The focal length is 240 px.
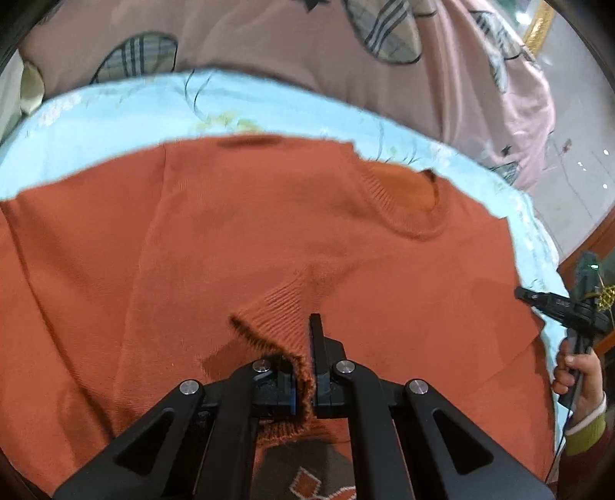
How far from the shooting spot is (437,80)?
247 mm

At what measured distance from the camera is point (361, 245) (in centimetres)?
17.7

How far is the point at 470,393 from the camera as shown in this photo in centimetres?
14.5

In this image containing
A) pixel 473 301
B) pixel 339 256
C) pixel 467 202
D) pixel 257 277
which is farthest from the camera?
pixel 467 202

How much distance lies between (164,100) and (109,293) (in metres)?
0.205

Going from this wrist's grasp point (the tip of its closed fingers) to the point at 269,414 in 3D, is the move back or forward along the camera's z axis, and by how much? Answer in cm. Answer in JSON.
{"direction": "back", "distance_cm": 6.6}

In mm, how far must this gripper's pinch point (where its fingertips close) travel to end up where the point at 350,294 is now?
40

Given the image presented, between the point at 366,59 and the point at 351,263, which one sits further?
the point at 366,59

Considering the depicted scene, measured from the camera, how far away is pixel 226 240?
0.443 feet

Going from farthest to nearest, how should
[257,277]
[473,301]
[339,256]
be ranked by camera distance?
[473,301] → [339,256] → [257,277]

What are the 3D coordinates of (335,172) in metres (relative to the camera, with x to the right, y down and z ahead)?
(0.028, -0.071, 0.188)

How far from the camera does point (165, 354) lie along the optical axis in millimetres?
94

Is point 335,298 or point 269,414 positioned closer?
point 269,414

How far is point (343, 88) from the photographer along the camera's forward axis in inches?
10.41

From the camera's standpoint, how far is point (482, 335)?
0.589ft

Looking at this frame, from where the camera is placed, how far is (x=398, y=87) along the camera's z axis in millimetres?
263

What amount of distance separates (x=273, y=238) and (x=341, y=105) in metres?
0.236

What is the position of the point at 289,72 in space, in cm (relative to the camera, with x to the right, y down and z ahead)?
(-1.7, -23.6, 23.5)

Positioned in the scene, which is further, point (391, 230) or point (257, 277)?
point (391, 230)

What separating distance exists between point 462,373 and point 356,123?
1.004 feet

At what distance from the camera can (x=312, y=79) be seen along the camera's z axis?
24.8 cm

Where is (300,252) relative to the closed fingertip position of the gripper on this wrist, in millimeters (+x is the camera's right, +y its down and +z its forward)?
(-1, -38, 21)

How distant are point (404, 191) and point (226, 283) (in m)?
0.196

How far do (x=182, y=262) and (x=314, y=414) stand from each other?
0.330 ft

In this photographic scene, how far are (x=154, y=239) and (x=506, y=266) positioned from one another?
397 millimetres

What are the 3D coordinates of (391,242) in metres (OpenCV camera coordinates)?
(0.077, -0.013, 0.195)

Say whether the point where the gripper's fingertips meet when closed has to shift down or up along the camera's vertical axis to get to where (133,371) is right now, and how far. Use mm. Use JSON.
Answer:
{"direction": "down", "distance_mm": 20}
